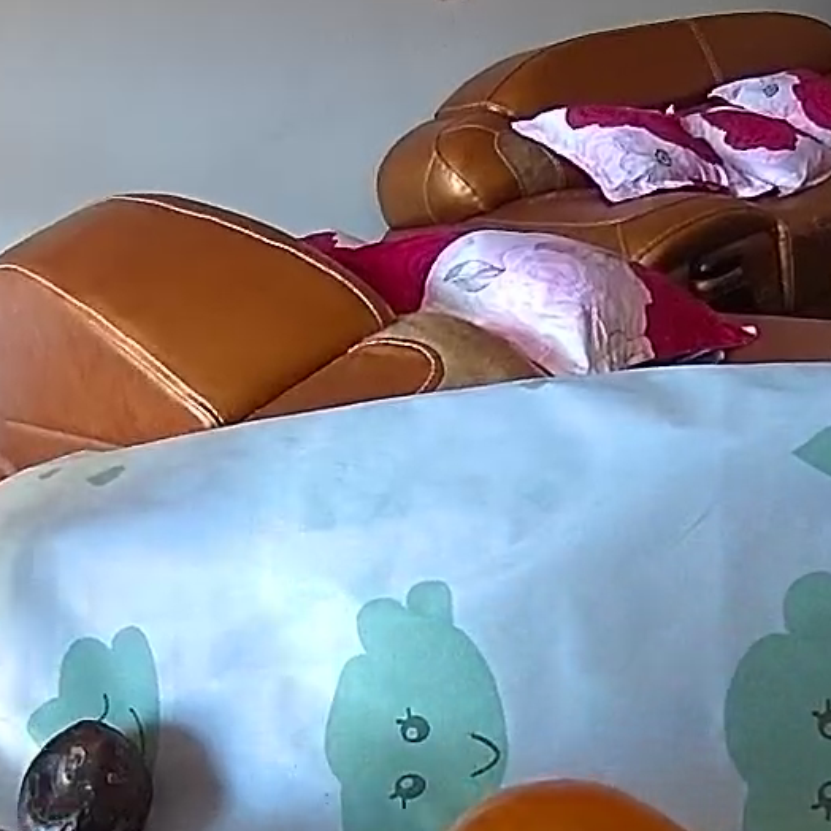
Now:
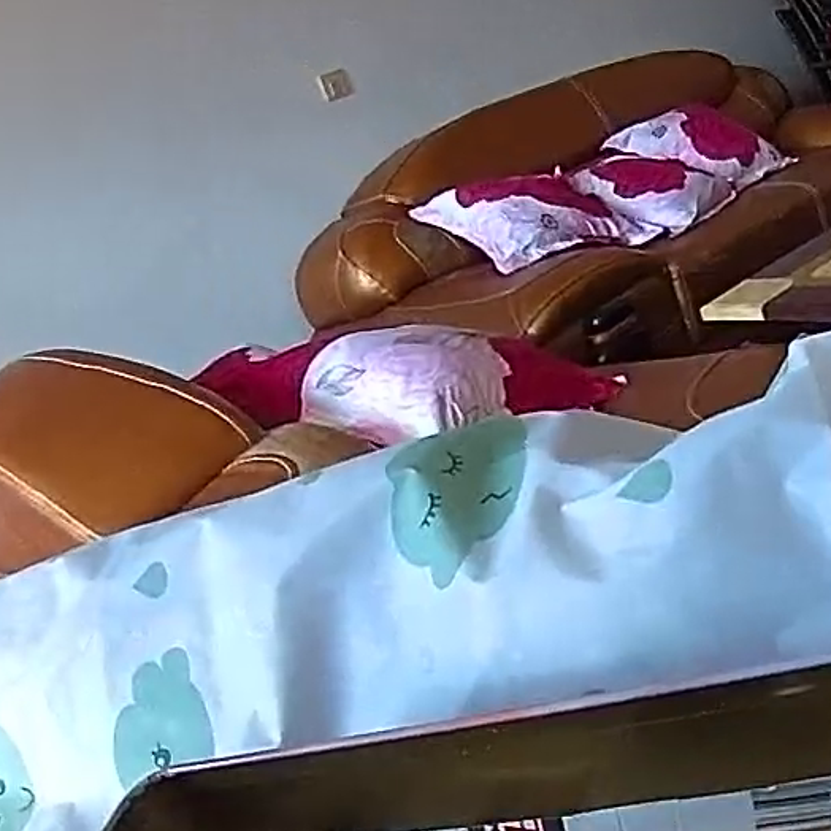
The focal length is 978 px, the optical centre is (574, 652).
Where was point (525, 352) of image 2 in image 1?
[663, 283]
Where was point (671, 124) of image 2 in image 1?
[783, 85]
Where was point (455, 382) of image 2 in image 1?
[601, 300]
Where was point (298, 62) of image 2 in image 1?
out of view
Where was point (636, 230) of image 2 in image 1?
[745, 183]
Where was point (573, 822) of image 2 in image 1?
out of view
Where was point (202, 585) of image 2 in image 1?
out of view
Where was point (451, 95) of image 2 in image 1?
[562, 17]
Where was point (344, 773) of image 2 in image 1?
out of view
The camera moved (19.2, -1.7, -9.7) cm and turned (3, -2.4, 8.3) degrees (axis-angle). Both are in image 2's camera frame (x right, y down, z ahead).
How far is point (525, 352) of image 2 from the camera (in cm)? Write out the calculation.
Same point in image 1: (663, 283)
Lens distortion: too large to triangulate
Depth ~ 148.4 cm
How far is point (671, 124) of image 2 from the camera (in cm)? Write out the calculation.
Same point in image 1: (783, 85)
Lens distortion: too large to triangulate
Depth ~ 272.2 cm
